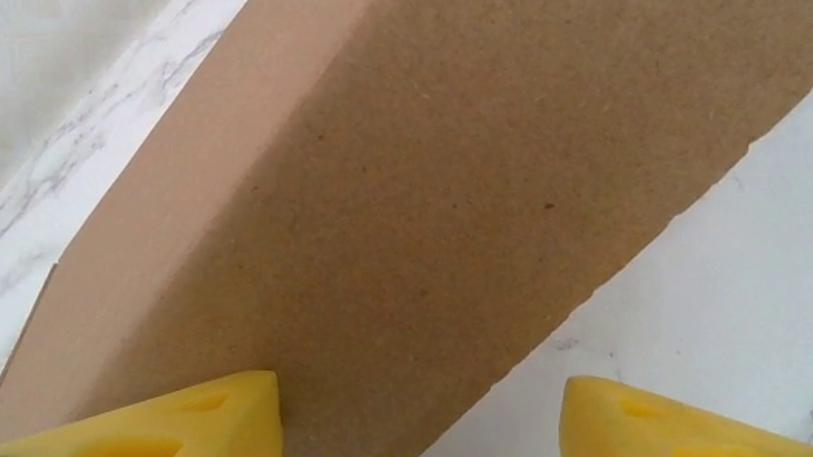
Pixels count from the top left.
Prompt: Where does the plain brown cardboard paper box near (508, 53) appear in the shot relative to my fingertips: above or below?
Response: Above

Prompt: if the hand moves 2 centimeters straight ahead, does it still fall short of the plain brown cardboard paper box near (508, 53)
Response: Nope

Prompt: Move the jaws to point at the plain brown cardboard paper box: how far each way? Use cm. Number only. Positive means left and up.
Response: -1.0, 5.3

